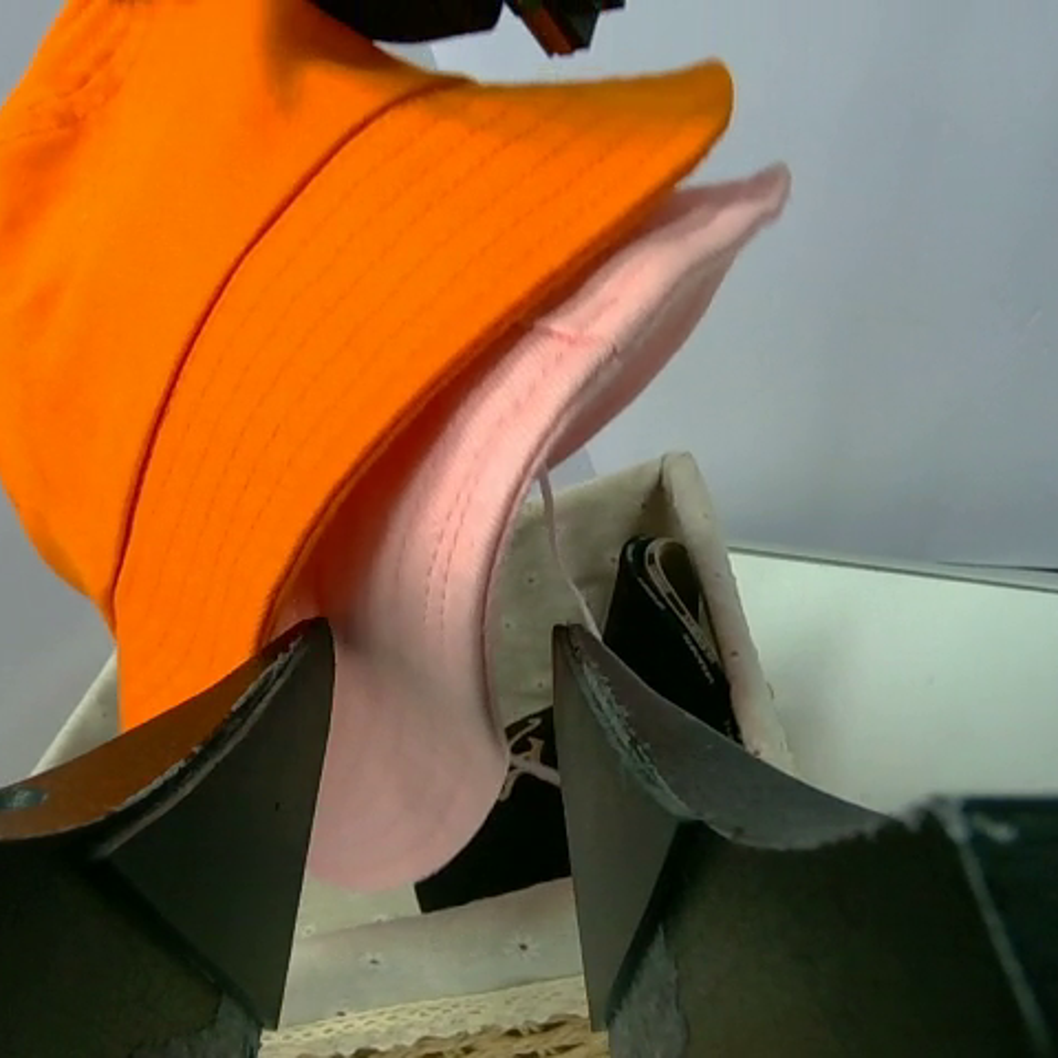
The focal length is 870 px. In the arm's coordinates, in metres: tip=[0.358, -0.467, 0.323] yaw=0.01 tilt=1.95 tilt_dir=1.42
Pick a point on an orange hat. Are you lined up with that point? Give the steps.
Orange hat: pixel (192, 329)
Spot straight below the gripper: (444, 638)
Gap right in the image ≈ -0.024 m
Gap up in the image ≈ 0.025 m
Image right, in the arm's axes = (cos(yaw), sin(yaw)) = (cos(0.01), sin(0.01)) = (1.000, 0.010)
Image up, in the arm's axes = (-sin(yaw), cos(yaw)) = (-0.010, 1.000)
Move = gap right × image right + gap up × image up = -0.024 × (1.000, 0.010) + 0.025 × (-0.010, 1.000) = (-0.024, 0.025) m
Target = tip + move = (0.358, -0.467) + (-0.024, 0.025) = (0.334, -0.442) m
Distance to move = √((-0.024)² + 0.025²) = 0.035 m
Lined up (within 0.02 m)? 0.035 ≥ 0.02, so no
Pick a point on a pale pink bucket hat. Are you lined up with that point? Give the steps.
Pale pink bucket hat: pixel (413, 574)
Spot straight below the gripper: (444, 638)
Gap right in the image ≈ 0.000 m
Gap up in the image ≈ 0.001 m
Image right, in the arm's axes = (cos(yaw), sin(yaw)) = (cos(0.01), sin(0.01)) = (1.000, 0.010)
Image up, in the arm's axes = (-sin(yaw), cos(yaw)) = (-0.010, 1.000)
Move = gap right × image right + gap up × image up = 0.000 × (1.000, 0.010) + 0.001 × (-0.010, 1.000) = (0.000, 0.001) m
Target = tip + move = (0.358, -0.467) + (0.000, 0.001) = (0.358, -0.466) m
Distance to move = √(0.000² + 0.001²) = 0.001 m
Lined up (within 0.02 m)? 0.001 < 0.02, so yes
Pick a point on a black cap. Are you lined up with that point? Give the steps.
Black cap: pixel (512, 836)
Spot straight below the gripper: (444, 638)
Gap right in the image ≈ -0.053 m (as if seen from straight overhead; perspective puts the point's pixel right of the landing spot)
Gap up in the image ≈ 0.134 m (as if seen from straight overhead; perspective puts the point's pixel below the landing spot)
Image right, in the arm's axes = (cos(yaw), sin(yaw)) = (cos(0.01), sin(0.01)) = (1.000, 0.010)
Image up, in the arm's axes = (-sin(yaw), cos(yaw)) = (-0.010, 1.000)
Move = gap right × image right + gap up × image up = -0.053 × (1.000, 0.010) + 0.134 × (-0.010, 1.000) = (-0.054, 0.133) m
Target = tip + move = (0.358, -0.467) + (-0.054, 0.133) = (0.304, -0.334) m
Distance to move = √((-0.054)² + 0.133²) = 0.144 m
Lined up (within 0.02 m)? 0.144 ≥ 0.02, so no
